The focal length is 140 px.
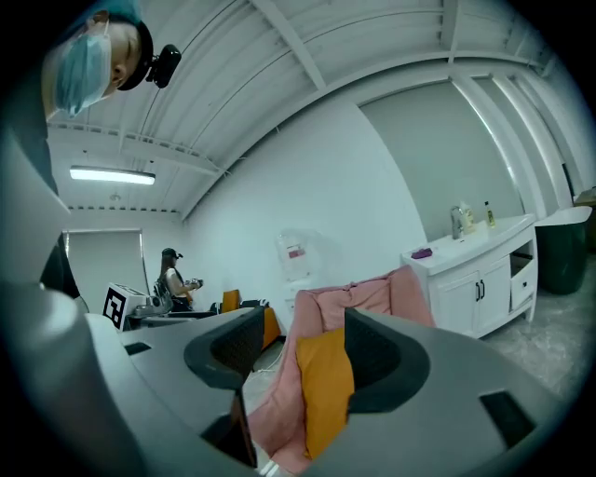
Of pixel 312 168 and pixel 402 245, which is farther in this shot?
pixel 312 168

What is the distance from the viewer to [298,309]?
71.5 centimetres

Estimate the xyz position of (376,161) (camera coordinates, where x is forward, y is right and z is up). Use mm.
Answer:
(1122, 712, 740)

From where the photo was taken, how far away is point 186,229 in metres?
3.00

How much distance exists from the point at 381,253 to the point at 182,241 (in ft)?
13.17

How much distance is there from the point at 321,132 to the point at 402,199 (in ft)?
3.70

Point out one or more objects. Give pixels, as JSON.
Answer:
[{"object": "pillow", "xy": [326, 386]}]

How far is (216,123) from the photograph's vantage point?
1.33 m

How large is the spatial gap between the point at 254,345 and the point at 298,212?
148.9cm

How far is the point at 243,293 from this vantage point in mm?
1982

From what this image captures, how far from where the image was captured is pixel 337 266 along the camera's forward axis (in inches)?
52.57

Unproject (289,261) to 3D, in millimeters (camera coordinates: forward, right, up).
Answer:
(1209, -101, -183)

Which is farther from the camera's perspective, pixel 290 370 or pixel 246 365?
pixel 290 370

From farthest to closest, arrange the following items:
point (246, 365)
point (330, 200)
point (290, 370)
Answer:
point (330, 200)
point (290, 370)
point (246, 365)

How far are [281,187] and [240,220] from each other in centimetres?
81.4

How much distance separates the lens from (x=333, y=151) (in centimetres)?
130.5

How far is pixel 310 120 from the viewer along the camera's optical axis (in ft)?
4.61

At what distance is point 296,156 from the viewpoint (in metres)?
1.51
